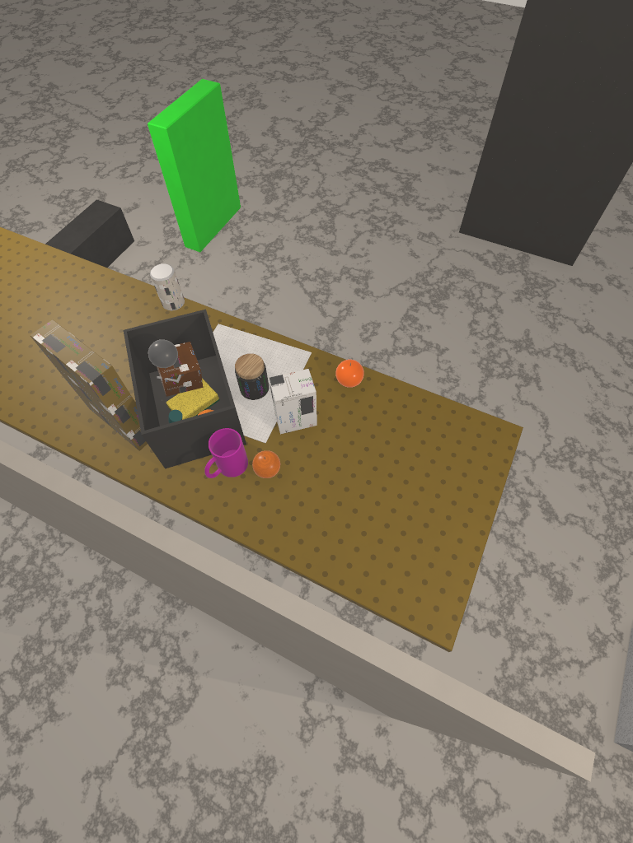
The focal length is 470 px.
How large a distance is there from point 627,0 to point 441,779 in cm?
245.5

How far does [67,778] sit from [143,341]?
1.237 m

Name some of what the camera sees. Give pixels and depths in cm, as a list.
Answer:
- jar (251,376): 112.8 cm

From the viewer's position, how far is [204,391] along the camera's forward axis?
1.196m

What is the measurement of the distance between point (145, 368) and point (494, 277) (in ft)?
5.826

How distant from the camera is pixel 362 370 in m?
1.199

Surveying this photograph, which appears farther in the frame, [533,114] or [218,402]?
[533,114]

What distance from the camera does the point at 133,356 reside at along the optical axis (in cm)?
111.2

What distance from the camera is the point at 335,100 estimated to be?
10.263ft

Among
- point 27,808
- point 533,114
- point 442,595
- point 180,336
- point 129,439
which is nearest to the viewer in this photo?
point 442,595

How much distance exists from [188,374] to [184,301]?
35.6cm

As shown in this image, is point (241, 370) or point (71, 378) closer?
point (71, 378)

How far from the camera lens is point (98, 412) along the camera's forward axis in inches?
44.39

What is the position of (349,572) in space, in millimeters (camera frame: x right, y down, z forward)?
(69, 320, 997)

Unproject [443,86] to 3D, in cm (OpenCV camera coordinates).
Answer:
(86.2, -228.7, 321.0)

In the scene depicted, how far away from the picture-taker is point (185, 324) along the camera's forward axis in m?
1.160

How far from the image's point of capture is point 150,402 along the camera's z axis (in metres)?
1.147

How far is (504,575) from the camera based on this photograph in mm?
1580
